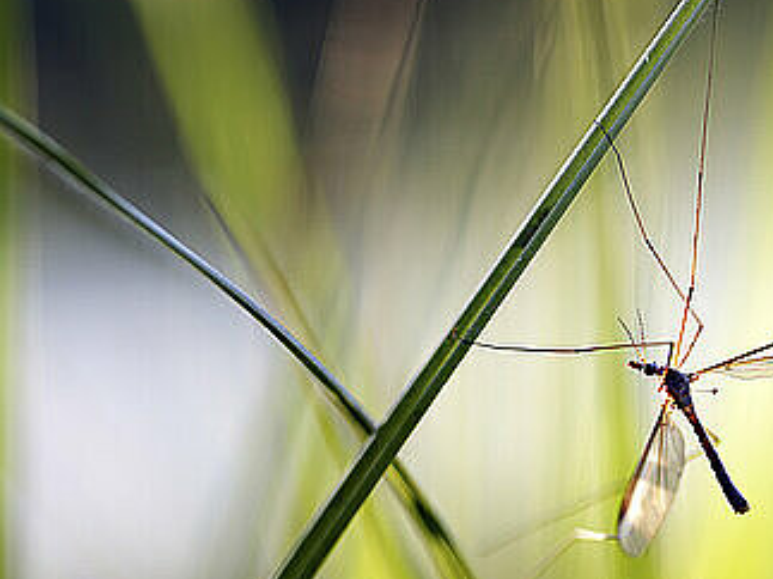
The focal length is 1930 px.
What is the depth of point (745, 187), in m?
0.149
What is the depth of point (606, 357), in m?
0.146
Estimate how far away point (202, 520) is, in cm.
14.7
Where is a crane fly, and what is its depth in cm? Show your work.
Position in the image: (685, 381)
Edges: (642, 553), (714, 13)
Apparent span = √((714 - 642)² + (553 - 13)²) = 545 px
Physical span ≈ 4.1 cm
Depth = focal length · physical span / apparent span = 1930 · 4.1 / 545 = 14.5 cm
